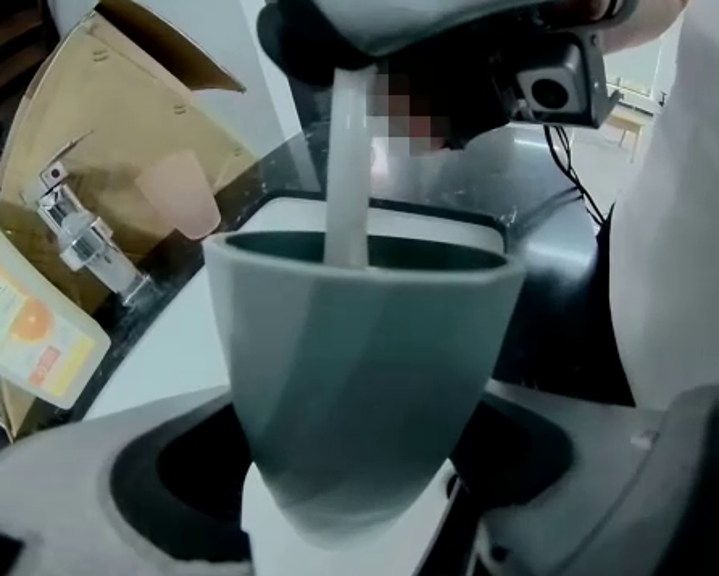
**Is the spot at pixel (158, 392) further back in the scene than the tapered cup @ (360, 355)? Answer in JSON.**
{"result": true}

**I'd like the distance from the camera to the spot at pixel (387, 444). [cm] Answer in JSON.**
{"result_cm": 6.7}

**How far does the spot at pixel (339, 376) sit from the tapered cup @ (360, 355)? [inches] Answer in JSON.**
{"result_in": 0.3}

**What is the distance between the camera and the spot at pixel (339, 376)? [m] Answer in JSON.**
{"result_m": 0.054}

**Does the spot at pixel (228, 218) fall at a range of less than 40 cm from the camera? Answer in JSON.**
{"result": true}

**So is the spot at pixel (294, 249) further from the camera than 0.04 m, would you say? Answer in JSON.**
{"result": true}

